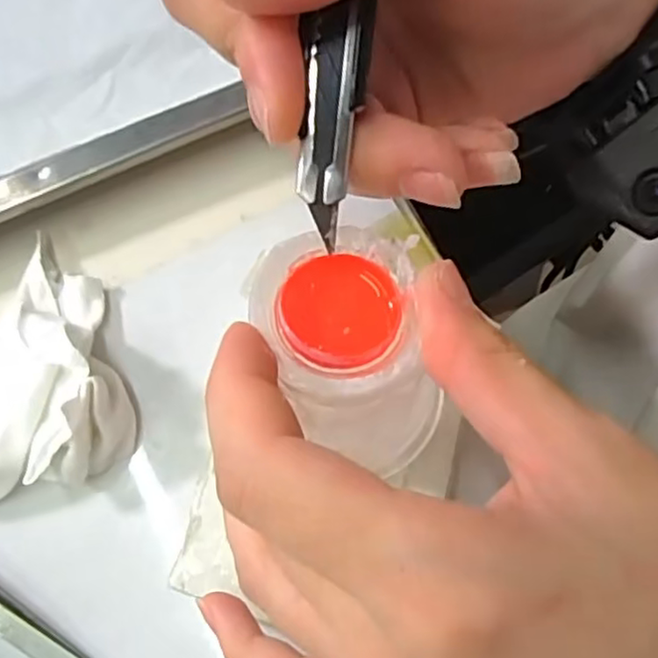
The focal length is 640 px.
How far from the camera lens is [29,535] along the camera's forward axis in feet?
0.614

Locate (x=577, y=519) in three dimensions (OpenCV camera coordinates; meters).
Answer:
(0.041, 0.031, 0.102)

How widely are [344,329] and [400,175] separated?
0.034 metres

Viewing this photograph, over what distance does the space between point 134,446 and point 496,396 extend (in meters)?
0.119

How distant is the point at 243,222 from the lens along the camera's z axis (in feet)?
0.756

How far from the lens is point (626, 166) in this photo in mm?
187

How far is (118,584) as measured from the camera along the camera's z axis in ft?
0.592

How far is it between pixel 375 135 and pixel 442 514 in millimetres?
84

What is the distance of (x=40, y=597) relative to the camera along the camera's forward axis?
0.180 meters

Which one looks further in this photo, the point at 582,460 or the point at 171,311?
the point at 171,311

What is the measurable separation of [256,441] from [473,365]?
4.8 centimetres

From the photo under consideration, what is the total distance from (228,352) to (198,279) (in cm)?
10.3

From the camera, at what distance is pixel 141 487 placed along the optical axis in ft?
0.630

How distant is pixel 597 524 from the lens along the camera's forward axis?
0.101 m

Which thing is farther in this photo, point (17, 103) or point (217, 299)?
point (17, 103)

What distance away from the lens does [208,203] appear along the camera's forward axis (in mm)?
233

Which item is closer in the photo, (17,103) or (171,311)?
(171,311)

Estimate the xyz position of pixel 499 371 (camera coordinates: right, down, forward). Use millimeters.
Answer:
(33, 9, 126)

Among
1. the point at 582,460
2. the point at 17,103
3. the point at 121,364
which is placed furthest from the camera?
the point at 17,103

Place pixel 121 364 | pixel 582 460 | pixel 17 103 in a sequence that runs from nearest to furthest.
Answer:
pixel 582 460 < pixel 121 364 < pixel 17 103

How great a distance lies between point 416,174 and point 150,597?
13.6 centimetres

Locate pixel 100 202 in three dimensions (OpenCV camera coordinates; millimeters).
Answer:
(-77, -41, 229)

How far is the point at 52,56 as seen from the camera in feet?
0.826
